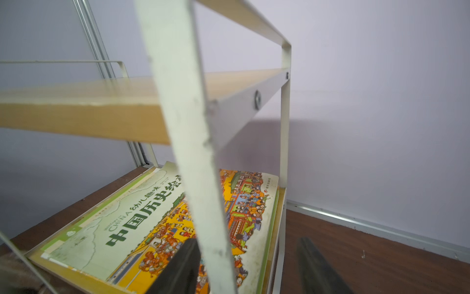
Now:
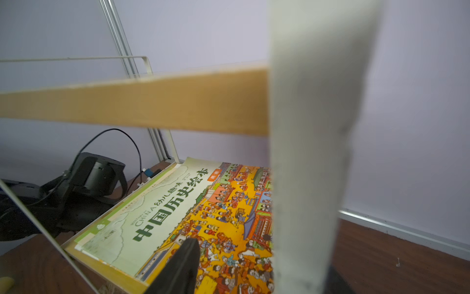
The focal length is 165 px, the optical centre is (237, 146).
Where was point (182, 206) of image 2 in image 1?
[159, 210]
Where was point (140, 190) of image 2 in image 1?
[115, 196]
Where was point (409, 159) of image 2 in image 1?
[370, 161]
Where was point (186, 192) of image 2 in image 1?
[164, 196]
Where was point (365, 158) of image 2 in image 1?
[334, 161]
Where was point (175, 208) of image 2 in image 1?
[152, 212]
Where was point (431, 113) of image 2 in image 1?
[385, 121]
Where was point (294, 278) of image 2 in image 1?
moved
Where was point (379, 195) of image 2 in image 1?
[347, 194]
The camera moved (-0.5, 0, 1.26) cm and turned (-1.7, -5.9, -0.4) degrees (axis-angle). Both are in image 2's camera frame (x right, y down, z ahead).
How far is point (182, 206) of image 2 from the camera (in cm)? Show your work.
In image 1: (159, 210)
Lens distortion: small
Corrected for the turn = (159, 210) rotated by (1.7, 5.9, 0.4) degrees = (179, 201)
Disparity in y = 201 - 206 = -5 px, too small to triangulate
Depth by eye ~ 23.9 cm
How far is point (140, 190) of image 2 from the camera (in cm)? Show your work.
In image 1: (115, 196)
Lens distortion: small
Corrected for the turn = (115, 196) rotated by (1.7, 5.9, 0.4) degrees = (140, 187)
Disparity in y = 187 - 190 = -3 px, too small to triangulate
Depth by eye ~ 27.9 cm
